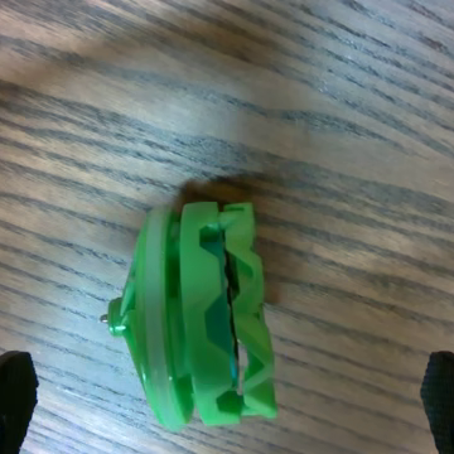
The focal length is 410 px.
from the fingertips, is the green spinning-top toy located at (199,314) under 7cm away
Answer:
Yes
